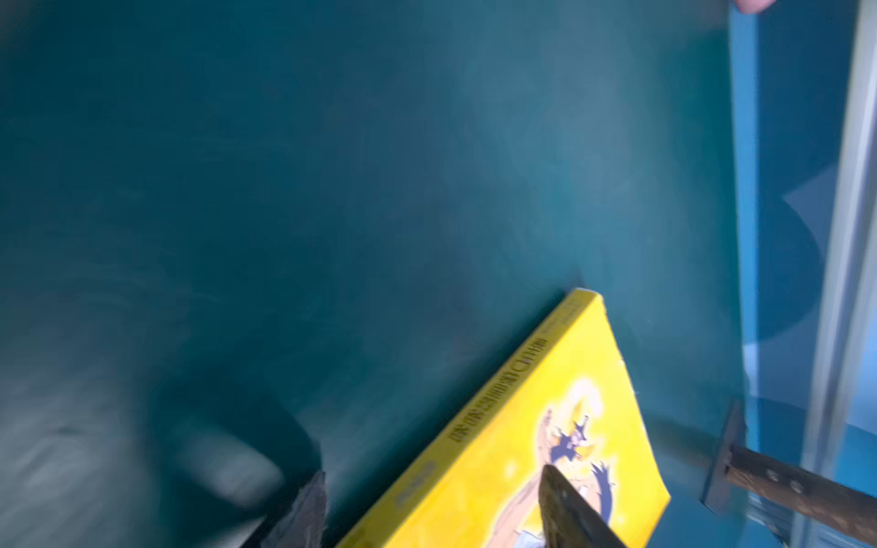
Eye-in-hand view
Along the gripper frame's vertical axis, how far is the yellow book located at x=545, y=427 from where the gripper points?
2.5 centimeters down

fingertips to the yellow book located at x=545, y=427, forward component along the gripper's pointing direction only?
about 3.0 centimeters

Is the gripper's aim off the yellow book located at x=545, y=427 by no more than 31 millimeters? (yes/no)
no

